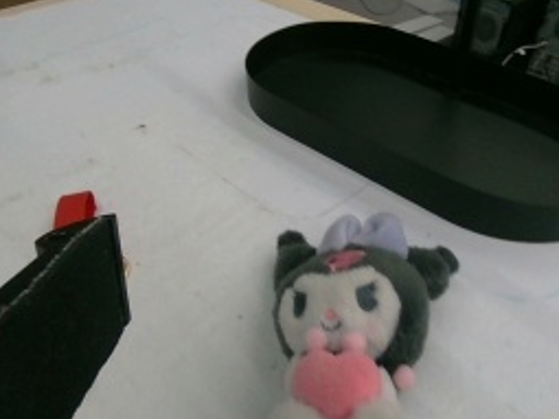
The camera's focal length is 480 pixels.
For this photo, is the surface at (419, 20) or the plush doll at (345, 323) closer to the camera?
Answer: plush doll at (345, 323)
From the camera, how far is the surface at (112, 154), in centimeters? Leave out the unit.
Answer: 34.4
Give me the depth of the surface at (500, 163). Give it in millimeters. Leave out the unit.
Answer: 318
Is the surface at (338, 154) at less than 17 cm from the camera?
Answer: no
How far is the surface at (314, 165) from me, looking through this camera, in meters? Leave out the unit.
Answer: 0.326
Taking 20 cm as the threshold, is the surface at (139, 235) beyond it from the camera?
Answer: yes
